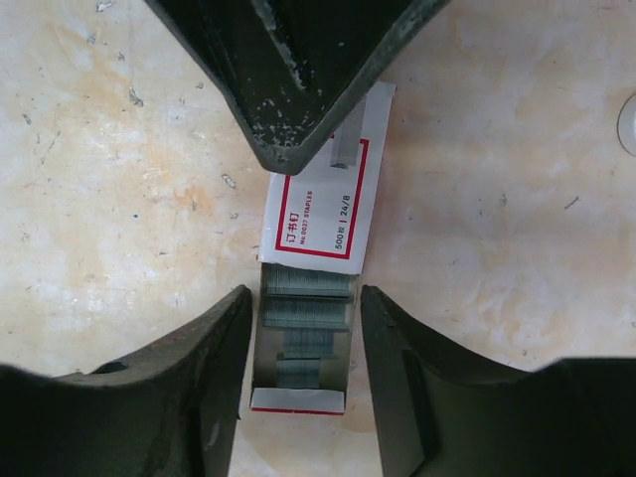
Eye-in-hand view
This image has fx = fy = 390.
1. Can you tell how far pixel (156, 29) is from the camera? Tell me briefly.
13.4 centimeters.
2. How far into the scene is pixel (439, 132), counting from the camera? Tell me briefly.
I'd say 15.0 centimeters.
3. Camera distance of pixel (635, 297)? Tell me briefly.
It's roughly 17.0 centimeters from the lens.
4. Measure pixel (635, 297) to pixel (156, 29), straight line. Tell me briefly.
Somewhere around 22.3 centimeters.
5. Estimate the true distance between pixel (282, 236) and pixel (439, 132). Tell me briefly.
Looks like 7.3 centimeters.
